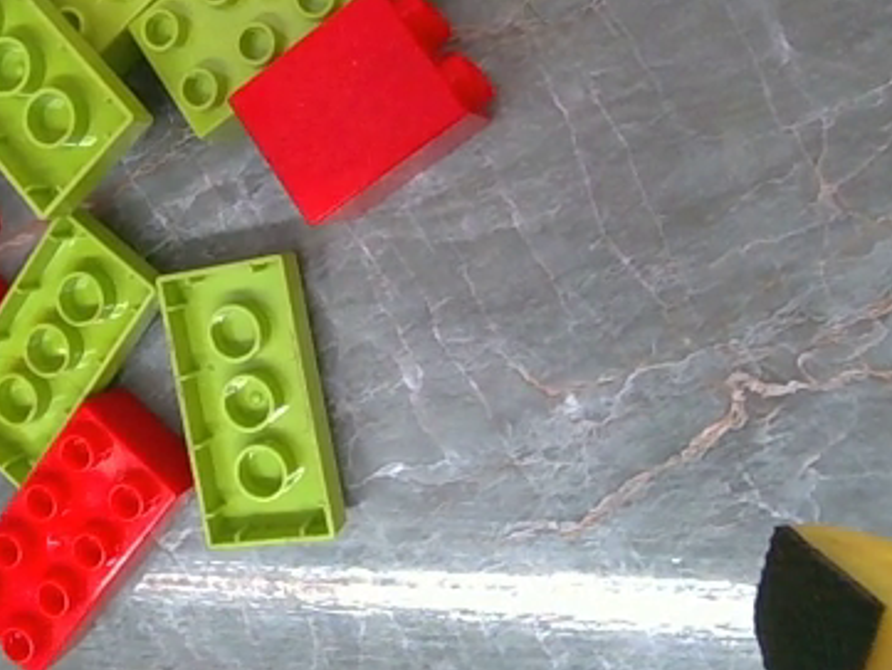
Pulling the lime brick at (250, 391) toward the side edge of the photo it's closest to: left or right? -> left
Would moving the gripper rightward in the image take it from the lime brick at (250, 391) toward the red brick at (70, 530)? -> no
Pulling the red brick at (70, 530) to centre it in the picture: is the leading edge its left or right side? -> right
